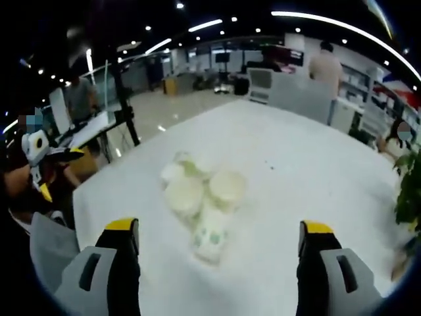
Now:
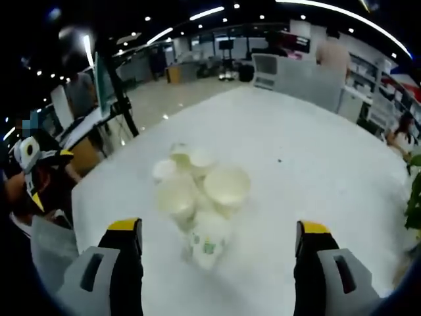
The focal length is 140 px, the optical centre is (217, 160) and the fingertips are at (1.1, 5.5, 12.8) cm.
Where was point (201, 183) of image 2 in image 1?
[206, 185]
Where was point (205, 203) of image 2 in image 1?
[209, 203]
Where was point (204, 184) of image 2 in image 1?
[209, 186]
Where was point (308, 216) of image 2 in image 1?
[304, 215]
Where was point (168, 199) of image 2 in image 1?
[179, 198]
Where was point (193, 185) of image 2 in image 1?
[200, 186]
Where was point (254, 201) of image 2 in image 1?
[251, 202]
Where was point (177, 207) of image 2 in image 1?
[187, 205]
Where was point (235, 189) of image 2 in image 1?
[235, 191]
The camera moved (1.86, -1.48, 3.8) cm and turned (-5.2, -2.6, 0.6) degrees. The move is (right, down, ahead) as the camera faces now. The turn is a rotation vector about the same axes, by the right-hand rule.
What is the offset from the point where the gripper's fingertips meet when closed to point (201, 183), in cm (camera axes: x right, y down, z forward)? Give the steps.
Same point in image 1: (206, 185)
Lens distortion: small
With the camera's turn undone = (206, 185) rotated by (5.2, 2.6, -0.6) degrees = (213, 172)
Disparity in x = 213 - 201 = 12 px
Pixels from centre = 213 - 217 = -4 px
Depth = (focal length * move right - pixels from centre * move ahead) / disparity = (140 * 1.86 - (-4) * 3.8) / 12 = (260.4 - (-15.2)) / 12 = 275.6 / 12 = 23.0 cm
Right of the camera = (x - centre x) * depth / focal length = (201 - 217) * 23.0 / 140 = -2.6 cm
Down from the camera = (y - centre y) * depth / focal length = (183 - 160) * 23.0 / 140 = 3.8 cm
From the fingertips = (right, down, depth) - fingertips = (-2.6, 3.8, 23.0) - (1.1, 5.5, 12.8) = (-3.7, -1.7, 10.2) cm
Is that point where the fingertips would close? no
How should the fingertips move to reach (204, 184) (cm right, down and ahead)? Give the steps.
Same point in image 1: (209, 186)
Lens distortion: small
With the camera's turn undone = (209, 186) rotated by (5.2, 2.6, -0.6) degrees = (216, 173)
Disparity in x = 216 - 204 = 12 px
Pixels from centre = 216 - 217 = -1 px
Depth = (focal length * move right - pixels from centre * move ahead) / disparity = (140 * 1.86 - (-1) * 3.8) / 12 = (260.4 - (-3.8)) / 12 = 264.2 / 12 = 22.0 cm
Right of the camera = (x - centre x) * depth / focal length = (204 - 217) * 22.0 / 140 = -2.0 cm
Down from the camera = (y - centre y) * depth / focal length = (184 - 160) * 22.0 / 140 = 3.8 cm
From the fingertips = (right, down, depth) - fingertips = (-2.0, 3.8, 22.0) - (1.1, 5.5, 12.8) = (-3.1, -1.7, 9.2) cm
Is that point where the fingertips would close? no
